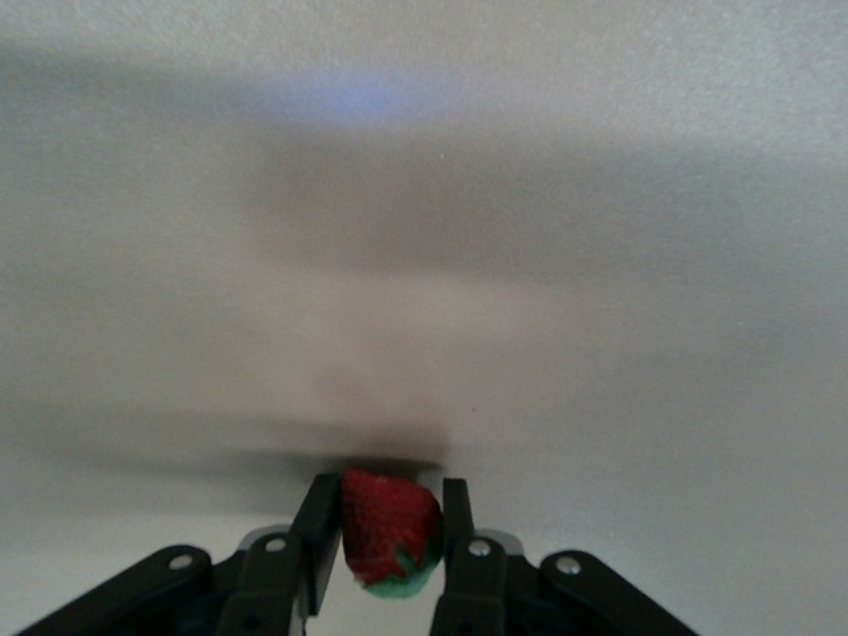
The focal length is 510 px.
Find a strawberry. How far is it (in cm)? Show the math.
Location: (390, 516)
Opposite edges: (391, 477), (391, 596)
Apparent size = 596 − 477 = 119 px
True size ≈ 3.0 cm
Distance = focal length × true size ÷ apparent size = 510 × 3.0 ÷ 119 = 12.9 cm
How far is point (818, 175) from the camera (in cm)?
12.9
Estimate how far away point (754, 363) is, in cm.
15.0
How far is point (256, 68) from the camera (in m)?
0.110
